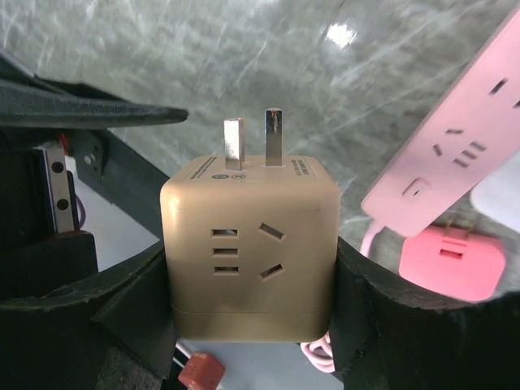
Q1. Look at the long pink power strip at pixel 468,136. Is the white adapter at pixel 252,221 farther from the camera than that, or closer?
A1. Closer

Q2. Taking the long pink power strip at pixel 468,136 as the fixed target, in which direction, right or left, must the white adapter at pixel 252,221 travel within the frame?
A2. Right

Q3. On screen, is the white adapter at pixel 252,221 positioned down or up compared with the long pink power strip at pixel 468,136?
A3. Down

